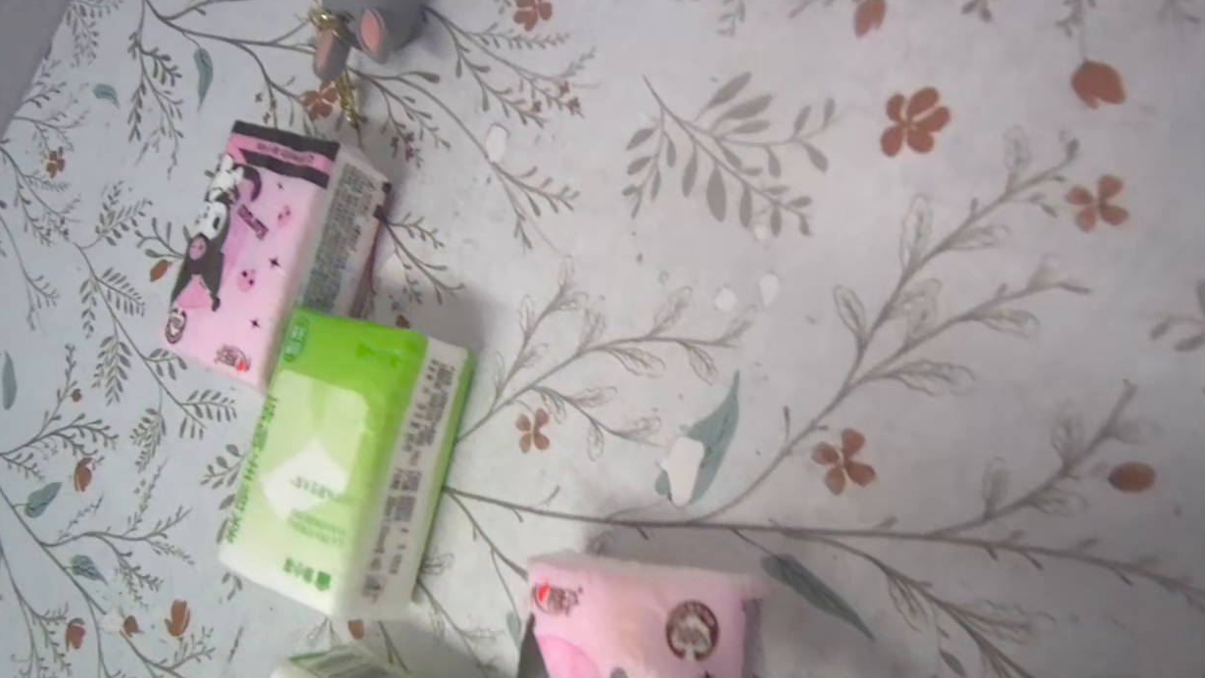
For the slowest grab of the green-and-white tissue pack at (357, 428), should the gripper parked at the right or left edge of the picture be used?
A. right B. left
A.
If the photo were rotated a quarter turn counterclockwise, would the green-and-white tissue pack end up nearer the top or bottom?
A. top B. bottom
B.
